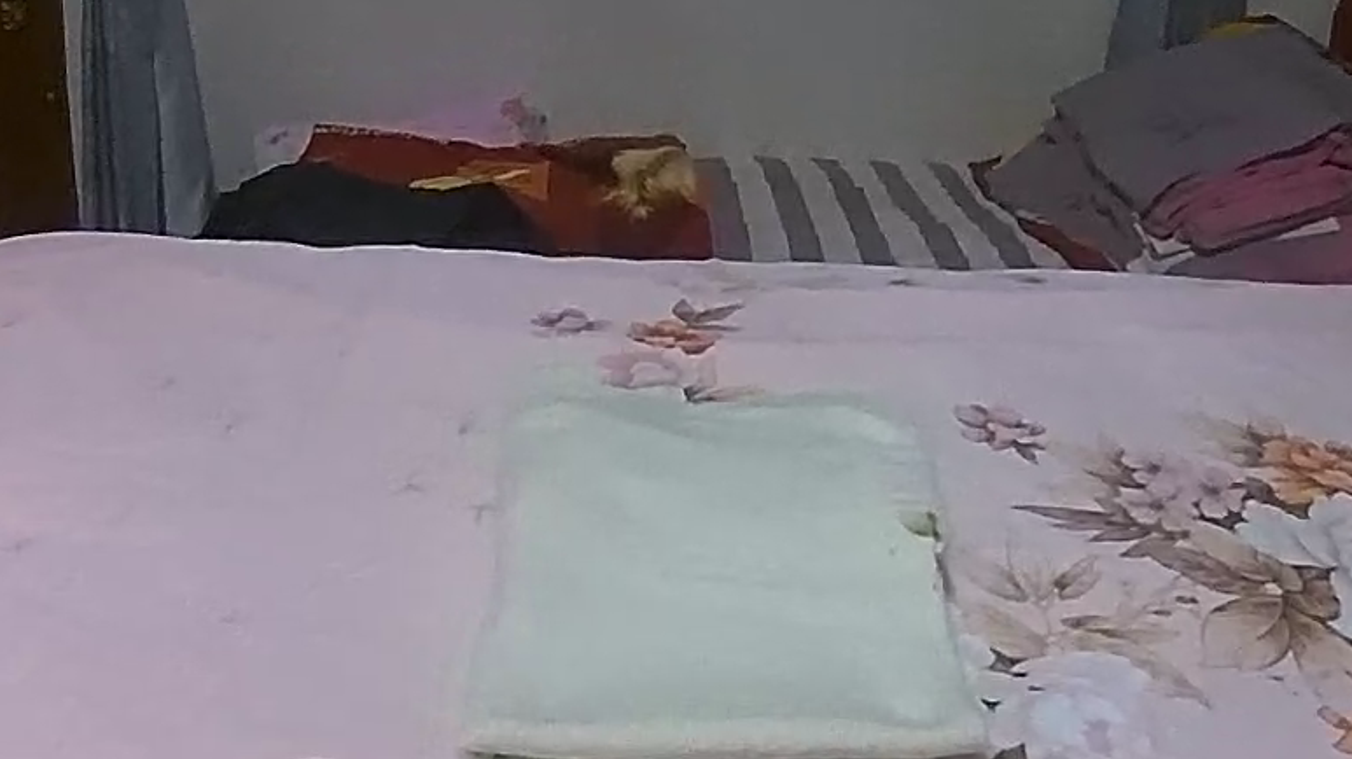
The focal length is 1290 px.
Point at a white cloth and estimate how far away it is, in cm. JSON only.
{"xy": [719, 605], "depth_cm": 45.1}
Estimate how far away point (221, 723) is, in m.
0.425
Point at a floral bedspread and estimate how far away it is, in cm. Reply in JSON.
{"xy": [98, 534], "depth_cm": 52.1}
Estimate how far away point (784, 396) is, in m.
0.702
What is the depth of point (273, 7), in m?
2.034
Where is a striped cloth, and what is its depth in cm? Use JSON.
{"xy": [779, 210], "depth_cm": 196.6}
